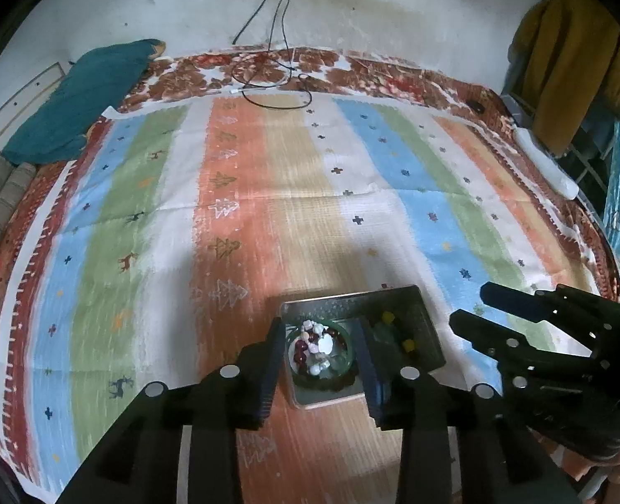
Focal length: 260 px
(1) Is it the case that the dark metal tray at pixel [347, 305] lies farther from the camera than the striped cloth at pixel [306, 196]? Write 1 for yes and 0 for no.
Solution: 0
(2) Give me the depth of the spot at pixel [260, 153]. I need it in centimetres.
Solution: 43.1
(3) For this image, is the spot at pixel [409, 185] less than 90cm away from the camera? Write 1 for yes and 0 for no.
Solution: 1
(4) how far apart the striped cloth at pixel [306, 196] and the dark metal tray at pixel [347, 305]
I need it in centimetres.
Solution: 20.0
